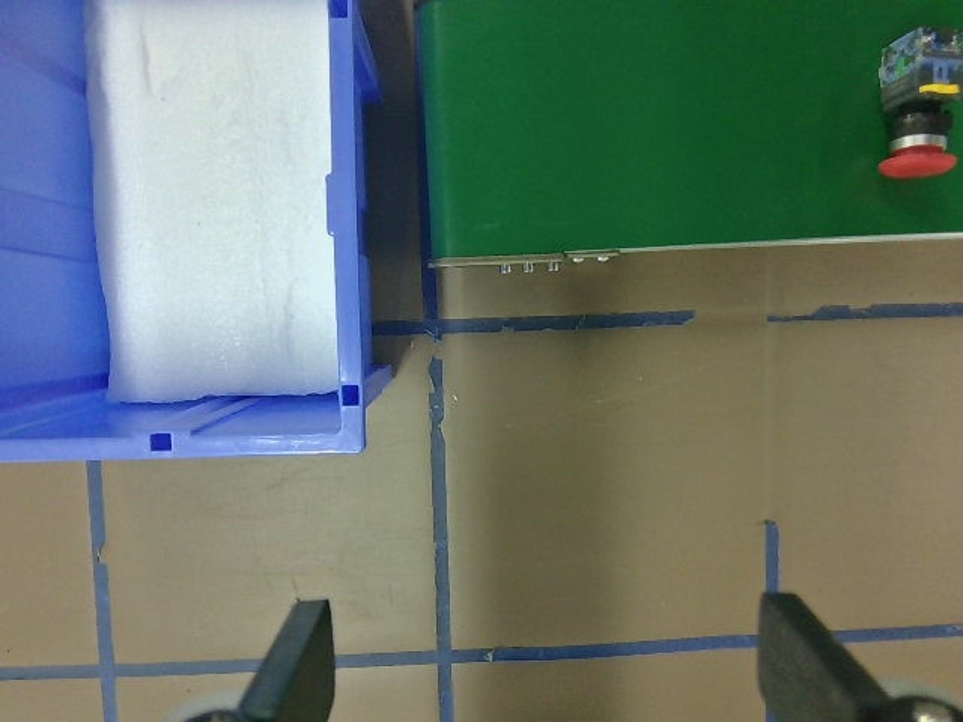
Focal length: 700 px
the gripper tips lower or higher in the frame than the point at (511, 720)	higher
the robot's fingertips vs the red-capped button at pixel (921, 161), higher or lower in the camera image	lower
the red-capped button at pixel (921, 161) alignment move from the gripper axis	right 23.3 cm, up 14.5 cm
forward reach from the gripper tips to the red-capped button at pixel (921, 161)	25.4 cm
